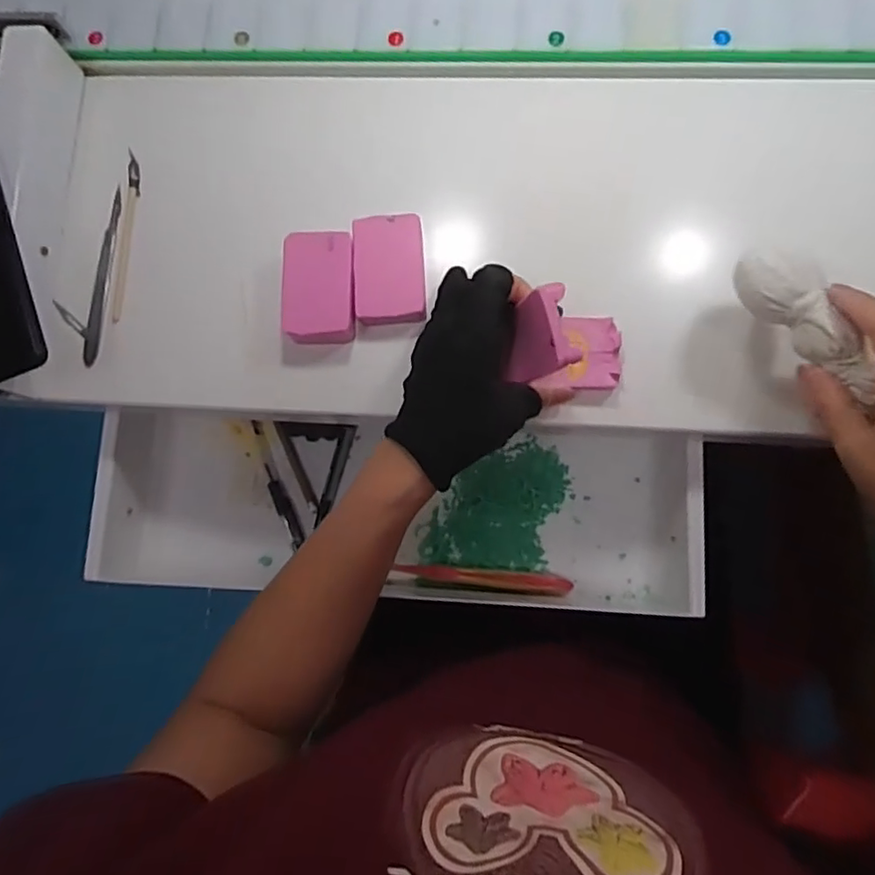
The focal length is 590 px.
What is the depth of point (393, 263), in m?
0.392
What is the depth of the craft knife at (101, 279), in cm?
42.5
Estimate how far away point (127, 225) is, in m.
0.425
